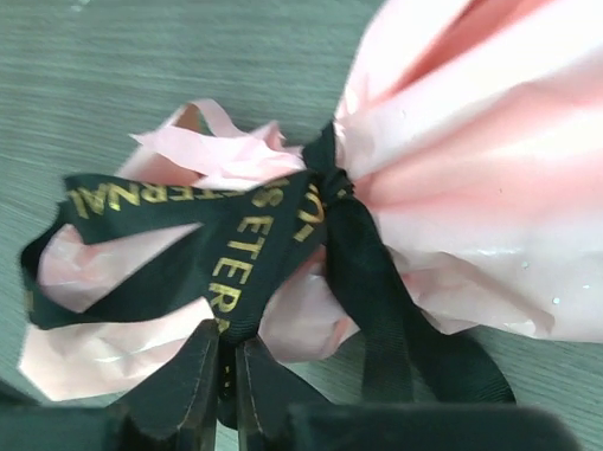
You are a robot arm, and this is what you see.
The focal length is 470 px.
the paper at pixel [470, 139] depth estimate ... 0.12 m
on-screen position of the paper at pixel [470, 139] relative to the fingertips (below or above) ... above
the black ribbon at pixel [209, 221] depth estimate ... 0.15 m
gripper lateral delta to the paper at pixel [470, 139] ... 0.07 m right
